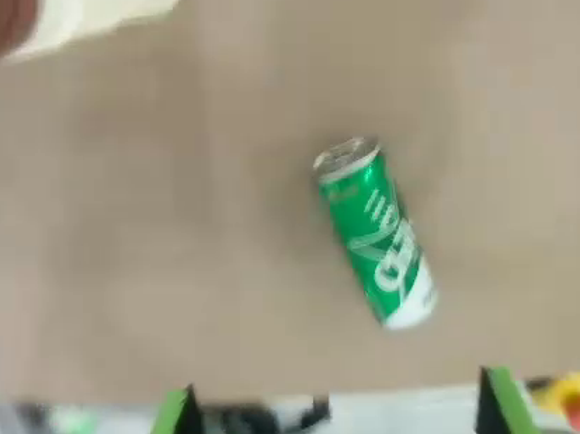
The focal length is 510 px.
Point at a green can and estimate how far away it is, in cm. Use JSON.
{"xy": [358, 190], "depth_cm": 31.5}
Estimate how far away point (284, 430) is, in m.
0.672
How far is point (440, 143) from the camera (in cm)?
35.1
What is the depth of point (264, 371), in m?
0.451
